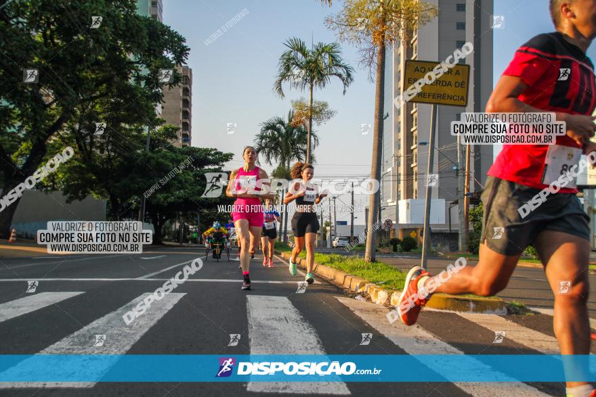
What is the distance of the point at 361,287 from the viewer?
23.2 feet

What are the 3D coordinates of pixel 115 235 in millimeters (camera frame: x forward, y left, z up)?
(23406, 9064, -1816)

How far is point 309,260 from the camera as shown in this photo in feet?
26.6

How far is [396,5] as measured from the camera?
33.6ft

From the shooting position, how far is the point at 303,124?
24562 mm

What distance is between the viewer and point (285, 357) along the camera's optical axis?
321 cm

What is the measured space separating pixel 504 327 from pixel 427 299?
181 centimetres

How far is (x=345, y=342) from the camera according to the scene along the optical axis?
374cm

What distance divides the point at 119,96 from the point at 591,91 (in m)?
24.3

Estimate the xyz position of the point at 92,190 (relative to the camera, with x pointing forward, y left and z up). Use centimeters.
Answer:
(3112, 1357, 54)

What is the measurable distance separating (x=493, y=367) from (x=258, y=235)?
4.49m

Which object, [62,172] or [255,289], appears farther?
[62,172]

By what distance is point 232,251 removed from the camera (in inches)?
1104

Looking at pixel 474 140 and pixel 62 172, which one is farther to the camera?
pixel 62 172

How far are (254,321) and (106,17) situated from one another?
1625 cm

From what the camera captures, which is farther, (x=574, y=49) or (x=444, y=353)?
(x=444, y=353)

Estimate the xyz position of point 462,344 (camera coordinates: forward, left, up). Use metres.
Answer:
(3.83, -1.33, -1.19)

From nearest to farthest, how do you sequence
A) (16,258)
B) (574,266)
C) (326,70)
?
(574,266) → (16,258) → (326,70)

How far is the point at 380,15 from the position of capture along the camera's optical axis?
1032 cm

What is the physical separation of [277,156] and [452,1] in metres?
35.4

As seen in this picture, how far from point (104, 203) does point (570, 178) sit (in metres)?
44.7

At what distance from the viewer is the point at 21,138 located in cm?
2417

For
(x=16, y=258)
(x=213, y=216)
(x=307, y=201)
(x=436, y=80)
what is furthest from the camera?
(x=213, y=216)
